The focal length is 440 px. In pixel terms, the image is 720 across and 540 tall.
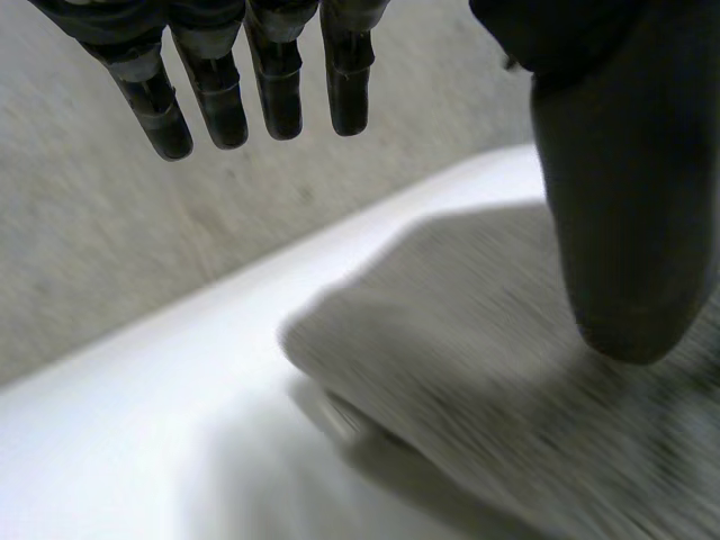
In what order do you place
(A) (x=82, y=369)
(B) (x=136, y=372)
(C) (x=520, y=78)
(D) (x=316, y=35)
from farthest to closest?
(C) (x=520, y=78), (D) (x=316, y=35), (A) (x=82, y=369), (B) (x=136, y=372)

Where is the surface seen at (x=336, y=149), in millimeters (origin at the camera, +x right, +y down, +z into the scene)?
(-45, -231, 818)

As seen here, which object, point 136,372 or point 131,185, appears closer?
point 136,372

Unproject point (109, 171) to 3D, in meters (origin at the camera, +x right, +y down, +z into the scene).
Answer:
(-0.358, -0.146, 0.624)

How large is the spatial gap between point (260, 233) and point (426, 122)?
1.428 ft

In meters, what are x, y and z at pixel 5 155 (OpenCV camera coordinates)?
(-0.455, -0.151, 0.560)

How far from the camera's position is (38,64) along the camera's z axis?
1.874ft

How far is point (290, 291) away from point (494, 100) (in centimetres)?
76.3

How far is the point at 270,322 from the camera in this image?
0.46 m

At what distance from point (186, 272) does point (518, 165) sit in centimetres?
56.7

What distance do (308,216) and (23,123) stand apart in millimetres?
424

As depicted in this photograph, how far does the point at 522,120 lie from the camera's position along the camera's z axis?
108.4cm

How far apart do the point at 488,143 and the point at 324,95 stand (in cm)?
43.5

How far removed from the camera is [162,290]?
26.52 inches

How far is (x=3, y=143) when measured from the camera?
558mm

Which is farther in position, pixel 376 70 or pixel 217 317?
pixel 376 70

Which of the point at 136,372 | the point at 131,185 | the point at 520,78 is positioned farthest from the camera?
the point at 520,78

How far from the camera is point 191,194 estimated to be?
2.252 ft

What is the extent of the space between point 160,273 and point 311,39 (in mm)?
478

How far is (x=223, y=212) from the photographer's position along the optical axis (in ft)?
2.34

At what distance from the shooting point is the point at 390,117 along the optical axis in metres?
0.88

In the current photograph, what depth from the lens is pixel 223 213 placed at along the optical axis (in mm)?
714

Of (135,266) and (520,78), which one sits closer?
(135,266)
